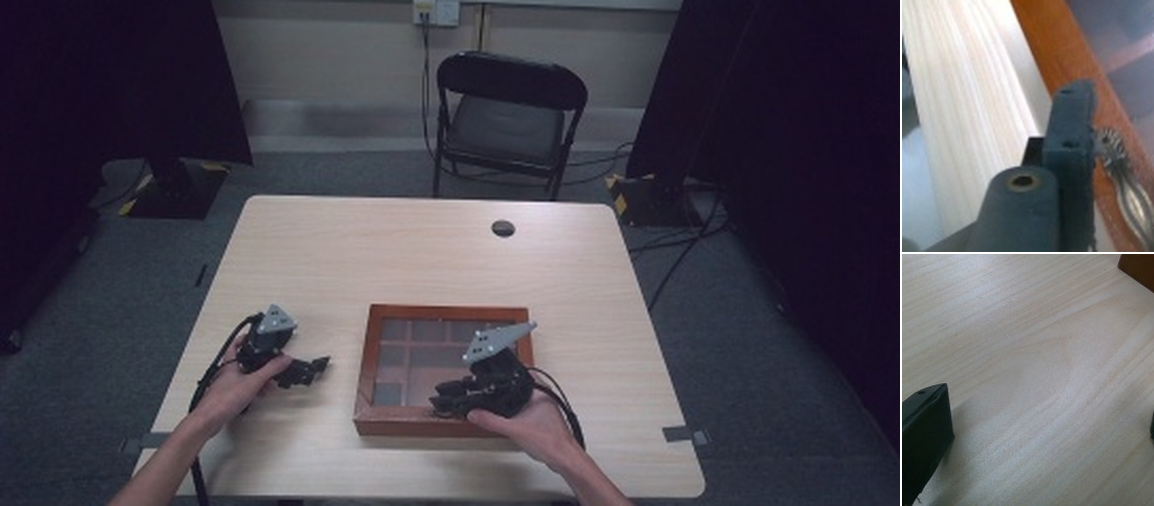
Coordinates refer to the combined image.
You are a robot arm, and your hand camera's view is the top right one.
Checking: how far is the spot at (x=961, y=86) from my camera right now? 26.4 cm or so.
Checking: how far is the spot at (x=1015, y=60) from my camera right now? 25.7 cm or so.
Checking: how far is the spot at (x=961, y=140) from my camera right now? 24.6 cm or so.
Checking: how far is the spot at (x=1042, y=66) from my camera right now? 17.4 cm or so.
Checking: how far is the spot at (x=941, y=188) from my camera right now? 23.7 cm or so.
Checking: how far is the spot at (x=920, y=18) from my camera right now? 30.8 cm or so.
